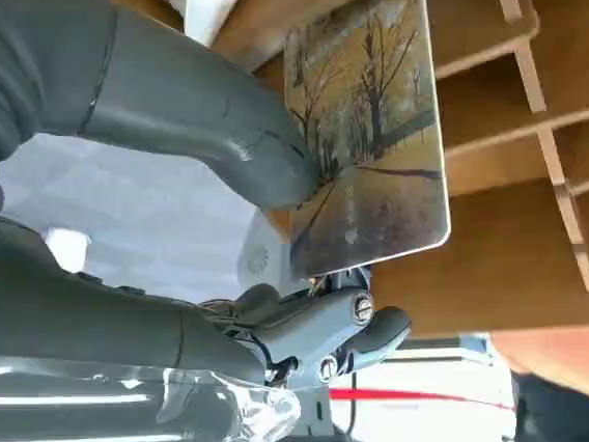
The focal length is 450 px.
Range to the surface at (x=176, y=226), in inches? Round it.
~106in.
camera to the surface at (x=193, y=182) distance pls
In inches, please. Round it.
~84in.
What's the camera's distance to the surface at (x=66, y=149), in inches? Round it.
~75in.
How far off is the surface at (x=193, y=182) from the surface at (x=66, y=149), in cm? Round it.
~54cm.
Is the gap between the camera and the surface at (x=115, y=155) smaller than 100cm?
No.
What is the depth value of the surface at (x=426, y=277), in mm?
~241mm.
